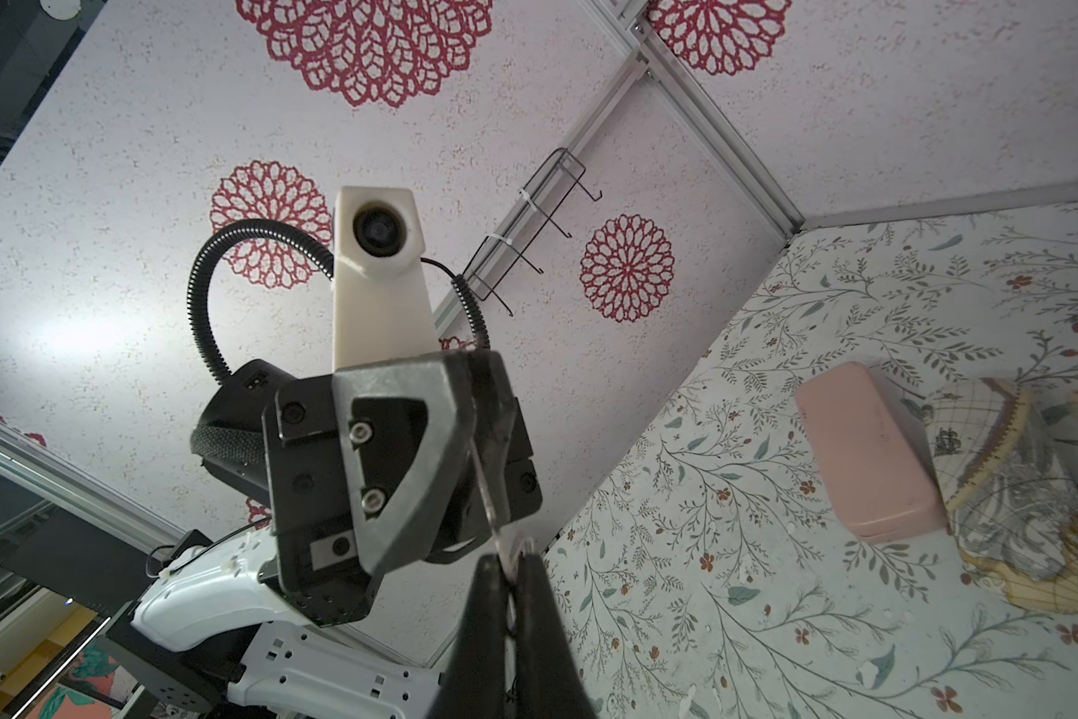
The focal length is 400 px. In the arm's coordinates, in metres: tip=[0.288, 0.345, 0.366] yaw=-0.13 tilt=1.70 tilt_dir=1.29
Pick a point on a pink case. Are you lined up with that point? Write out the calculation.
Pink case: pixel (869, 447)
Where the gripper would land if lowered straight down: below the picture
Error right in the picture ≈ 0.134 m
Error up in the picture ≈ 0.233 m
Picture right, in the arm's axes = (cos(yaw), sin(yaw)) = (cos(-0.13), sin(-0.13)) = (0.992, -0.130)
Picture up, in the arm's axes = (-sin(yaw), cos(yaw)) = (0.130, 0.992)
Move = error right * picture right + error up * picture up = 0.134 * (0.992, -0.130) + 0.233 * (0.130, 0.992) = (0.163, 0.214) m
Goal = tip + move = (0.288, 0.345) + (0.163, 0.214) = (0.451, 0.559) m
Distance to move = sqrt(0.163^2 + 0.214^2) = 0.269 m
Lined up (within 0.02 m)? 0.269 >= 0.02, so no
